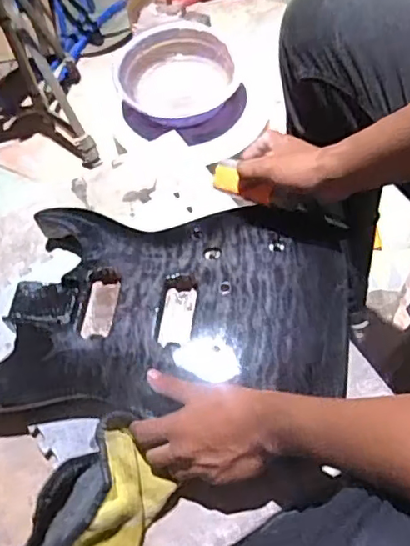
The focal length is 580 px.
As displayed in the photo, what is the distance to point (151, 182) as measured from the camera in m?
0.787

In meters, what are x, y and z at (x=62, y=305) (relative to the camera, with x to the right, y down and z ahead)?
(-0.164, 0.038, 0.664)

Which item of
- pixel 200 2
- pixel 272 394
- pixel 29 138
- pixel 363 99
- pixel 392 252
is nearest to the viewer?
pixel 272 394

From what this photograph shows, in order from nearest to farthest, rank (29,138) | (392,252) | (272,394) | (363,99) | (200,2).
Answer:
(272,394), (363,99), (392,252), (29,138), (200,2)

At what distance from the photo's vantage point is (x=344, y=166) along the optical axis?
0.569 m

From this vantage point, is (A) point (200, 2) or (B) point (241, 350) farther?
(A) point (200, 2)

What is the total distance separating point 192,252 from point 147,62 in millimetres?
461

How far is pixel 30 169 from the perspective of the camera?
4.597 ft

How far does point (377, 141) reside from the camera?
54.2cm

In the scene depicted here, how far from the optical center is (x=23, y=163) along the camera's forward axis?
1.399m

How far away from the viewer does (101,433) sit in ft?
1.940

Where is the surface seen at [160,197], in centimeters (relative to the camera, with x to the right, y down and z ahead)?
(-5.9, -9.9, 77.0)

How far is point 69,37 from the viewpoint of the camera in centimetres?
154.9

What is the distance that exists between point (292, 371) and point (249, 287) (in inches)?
4.14

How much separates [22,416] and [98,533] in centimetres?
16.4

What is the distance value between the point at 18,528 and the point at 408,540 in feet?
1.304

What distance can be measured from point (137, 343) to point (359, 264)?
321 millimetres

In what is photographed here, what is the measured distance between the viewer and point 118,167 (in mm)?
809

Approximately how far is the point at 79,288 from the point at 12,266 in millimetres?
131

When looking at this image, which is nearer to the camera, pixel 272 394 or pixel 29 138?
pixel 272 394

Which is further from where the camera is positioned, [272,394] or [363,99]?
[363,99]

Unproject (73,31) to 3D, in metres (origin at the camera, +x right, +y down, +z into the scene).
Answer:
(-0.342, -0.627, 1.541)

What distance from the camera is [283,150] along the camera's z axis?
634mm
